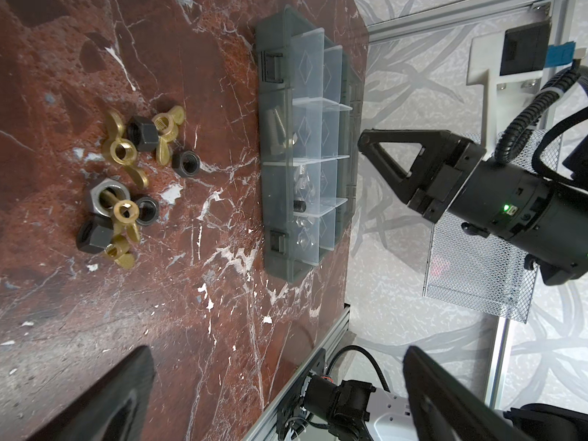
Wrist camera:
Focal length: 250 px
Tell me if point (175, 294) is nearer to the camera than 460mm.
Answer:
Yes
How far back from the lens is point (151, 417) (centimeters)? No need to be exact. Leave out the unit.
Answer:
22
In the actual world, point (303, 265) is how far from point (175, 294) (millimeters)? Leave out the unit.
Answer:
194
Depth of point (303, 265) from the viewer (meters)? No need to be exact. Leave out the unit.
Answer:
0.38
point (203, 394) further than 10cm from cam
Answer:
Yes
